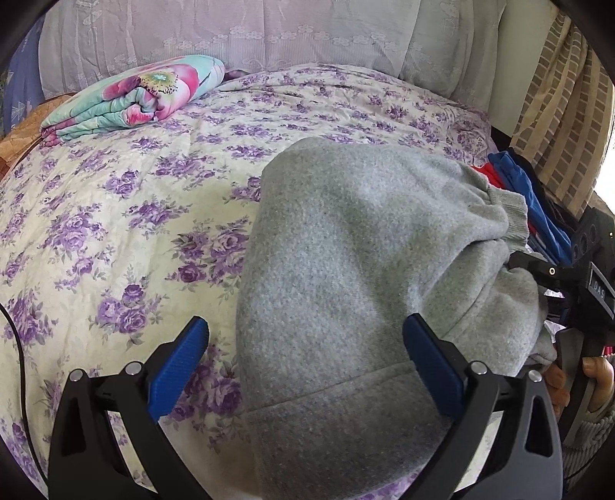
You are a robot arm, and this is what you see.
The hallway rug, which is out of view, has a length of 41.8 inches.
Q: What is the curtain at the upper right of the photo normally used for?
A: A curtain is normally used for covering a window to block light or provide privacy.
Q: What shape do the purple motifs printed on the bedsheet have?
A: The purple motifs are shaped like flowers.
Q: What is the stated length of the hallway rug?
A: 41.8 inches.
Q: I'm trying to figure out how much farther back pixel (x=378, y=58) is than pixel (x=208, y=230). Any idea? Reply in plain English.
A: About 36.2 centimetres.
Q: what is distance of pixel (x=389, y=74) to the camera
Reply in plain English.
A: It's about 59.5 centimetres away.
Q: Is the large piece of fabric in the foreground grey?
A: Yes, the large piece of fabric in the foreground is grey.
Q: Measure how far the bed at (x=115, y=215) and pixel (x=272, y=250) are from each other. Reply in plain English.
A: That's roughly 17.6 centimetres.
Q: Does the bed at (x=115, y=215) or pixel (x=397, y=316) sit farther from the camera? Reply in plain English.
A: That would be the bed at (x=115, y=215).
